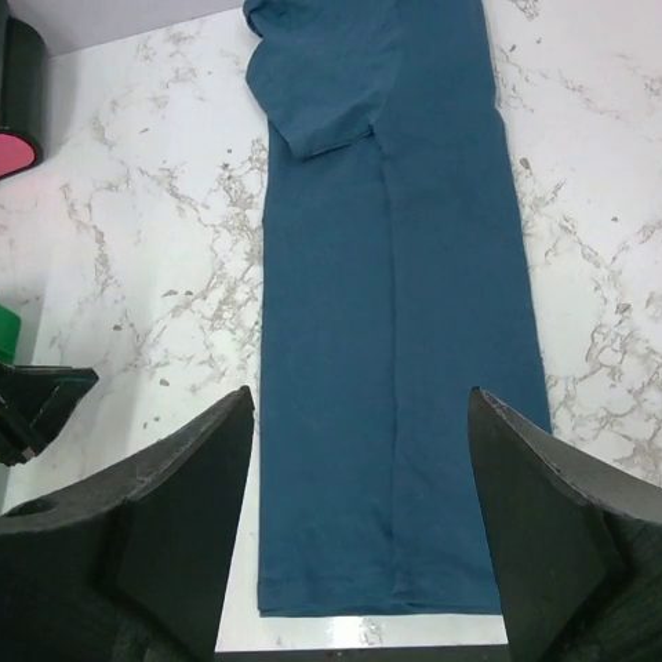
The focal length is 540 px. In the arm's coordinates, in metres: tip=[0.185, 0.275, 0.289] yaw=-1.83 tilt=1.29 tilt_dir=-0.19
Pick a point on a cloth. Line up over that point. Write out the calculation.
Cloth: at (397, 286)
Spot straight below the gripper: (455, 505)
Error right in the image ≈ -0.034 m
Error up in the image ≈ 0.180 m
Image right, in the arm's axes = (cos(yaw), sin(yaw)) = (cos(-1.83), sin(-1.83)) = (-0.256, -0.967)
Image up, in the arm's axes = (-sin(yaw), cos(yaw)) = (0.967, -0.256)
Move = error right × image right + error up × image up = -0.034 × (-0.256, -0.967) + 0.180 × (0.967, -0.256) = (0.183, -0.013) m
New position = tip + move = (0.185, 0.275) + (0.183, -0.013) = (0.368, 0.262) m
Distance to move = √(0.183² + (-0.013)²) = 0.183 m
Lined up before moving (within 0.02 m)? 0.183 ≥ 0.02, so no
